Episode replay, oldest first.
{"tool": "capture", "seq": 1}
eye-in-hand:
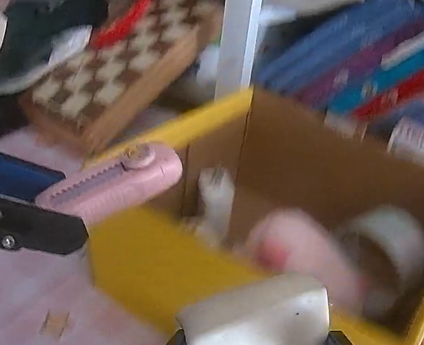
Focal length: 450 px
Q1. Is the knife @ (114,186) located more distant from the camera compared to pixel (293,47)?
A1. no

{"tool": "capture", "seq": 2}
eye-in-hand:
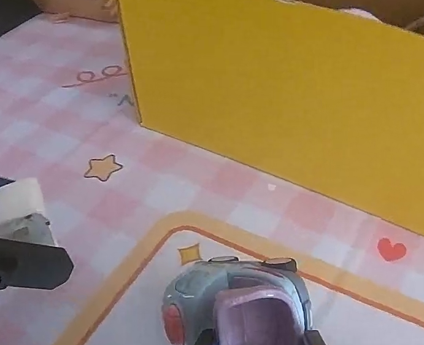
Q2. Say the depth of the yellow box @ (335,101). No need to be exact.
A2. 22 cm

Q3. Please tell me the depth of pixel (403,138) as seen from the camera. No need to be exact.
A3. 21 cm

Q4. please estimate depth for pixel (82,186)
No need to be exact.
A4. 29 cm

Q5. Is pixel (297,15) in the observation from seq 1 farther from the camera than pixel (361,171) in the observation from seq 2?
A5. yes

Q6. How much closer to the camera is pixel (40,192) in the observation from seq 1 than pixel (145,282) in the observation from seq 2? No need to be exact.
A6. 4 cm

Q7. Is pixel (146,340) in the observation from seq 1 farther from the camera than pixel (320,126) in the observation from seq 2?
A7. yes

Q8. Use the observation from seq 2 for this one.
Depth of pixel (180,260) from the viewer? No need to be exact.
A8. 24 cm

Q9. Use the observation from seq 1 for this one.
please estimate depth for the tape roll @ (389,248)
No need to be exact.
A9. 32 cm

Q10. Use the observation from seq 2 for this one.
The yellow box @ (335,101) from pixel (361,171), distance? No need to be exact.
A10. 4 cm

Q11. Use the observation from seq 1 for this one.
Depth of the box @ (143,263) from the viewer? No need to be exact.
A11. 30 cm

